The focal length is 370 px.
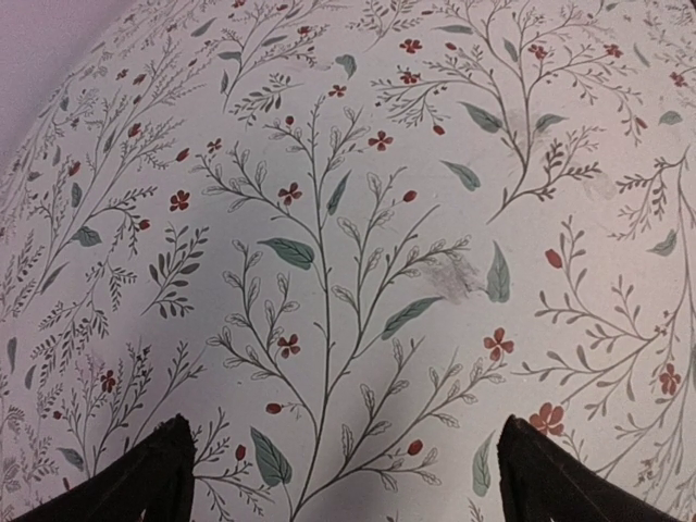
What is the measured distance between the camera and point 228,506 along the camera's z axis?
0.157 metres

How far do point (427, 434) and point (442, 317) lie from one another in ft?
0.186

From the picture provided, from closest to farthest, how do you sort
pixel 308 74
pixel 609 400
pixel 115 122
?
pixel 609 400
pixel 308 74
pixel 115 122

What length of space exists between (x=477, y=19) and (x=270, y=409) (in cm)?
30.9

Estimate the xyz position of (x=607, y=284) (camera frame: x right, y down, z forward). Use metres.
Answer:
(0.137, 0.015, 0.161)

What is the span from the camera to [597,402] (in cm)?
14.2

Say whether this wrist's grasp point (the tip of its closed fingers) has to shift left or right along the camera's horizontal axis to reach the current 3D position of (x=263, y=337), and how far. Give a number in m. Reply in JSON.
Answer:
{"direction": "left", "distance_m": 0.042}

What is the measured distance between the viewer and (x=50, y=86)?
349 mm

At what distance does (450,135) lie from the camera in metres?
0.207

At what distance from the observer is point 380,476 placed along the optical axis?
15.2 centimetres

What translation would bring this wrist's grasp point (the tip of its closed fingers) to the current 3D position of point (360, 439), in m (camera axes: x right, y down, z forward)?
(0.007, 0.035, 0.066)

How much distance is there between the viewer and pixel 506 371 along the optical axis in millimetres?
158

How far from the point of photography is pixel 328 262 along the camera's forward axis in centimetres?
19.4

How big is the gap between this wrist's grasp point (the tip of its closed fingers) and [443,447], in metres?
0.082

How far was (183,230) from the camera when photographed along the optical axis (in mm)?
219

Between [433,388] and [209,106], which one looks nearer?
[433,388]

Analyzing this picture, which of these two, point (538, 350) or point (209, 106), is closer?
point (538, 350)

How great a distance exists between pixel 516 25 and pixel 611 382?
0.853ft

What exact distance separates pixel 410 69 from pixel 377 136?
0.064 meters

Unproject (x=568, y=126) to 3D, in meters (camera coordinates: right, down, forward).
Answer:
(0.140, -0.081, 0.195)

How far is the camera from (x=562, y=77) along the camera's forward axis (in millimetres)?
209

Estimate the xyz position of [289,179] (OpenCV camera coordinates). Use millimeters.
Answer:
(-33, -45, 216)

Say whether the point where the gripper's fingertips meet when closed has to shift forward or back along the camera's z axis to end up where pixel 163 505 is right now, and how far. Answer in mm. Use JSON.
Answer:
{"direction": "back", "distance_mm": 18}

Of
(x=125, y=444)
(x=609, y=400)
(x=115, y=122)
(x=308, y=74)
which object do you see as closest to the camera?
(x=609, y=400)

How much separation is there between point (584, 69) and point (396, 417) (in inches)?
10.39

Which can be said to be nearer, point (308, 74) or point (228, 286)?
point (228, 286)

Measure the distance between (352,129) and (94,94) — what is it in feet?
0.996
